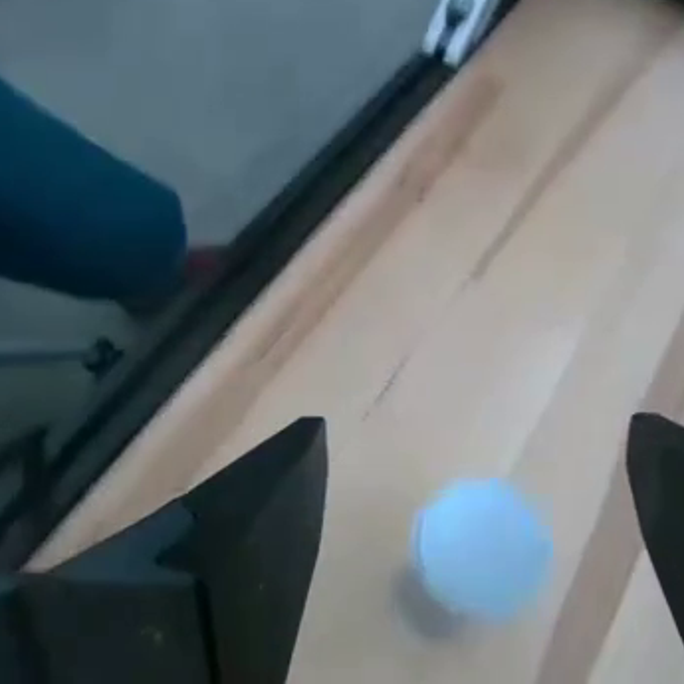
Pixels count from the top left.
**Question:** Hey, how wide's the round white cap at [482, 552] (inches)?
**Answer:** I'd say 1.0 inches.

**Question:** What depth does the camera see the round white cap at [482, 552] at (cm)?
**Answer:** That's 12.1 centimetres.

